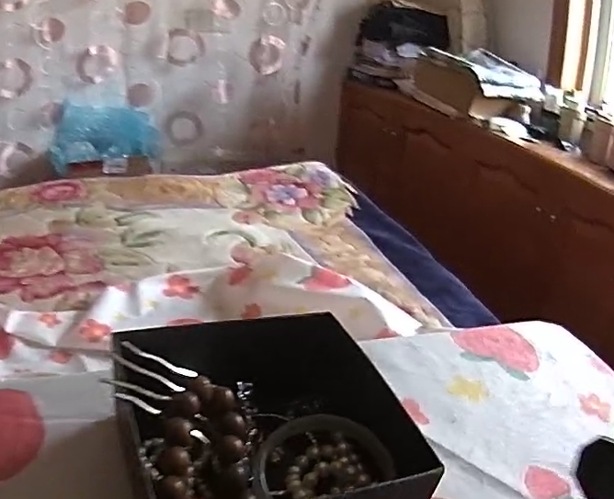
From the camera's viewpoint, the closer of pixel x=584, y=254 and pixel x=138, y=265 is pixel x=138, y=265.
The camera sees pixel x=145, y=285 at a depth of 94.2 cm.
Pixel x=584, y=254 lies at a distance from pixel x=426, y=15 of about 118.8 cm.
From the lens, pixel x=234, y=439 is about 24.7 cm away.
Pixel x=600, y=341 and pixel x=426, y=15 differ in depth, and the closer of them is pixel x=600, y=341.
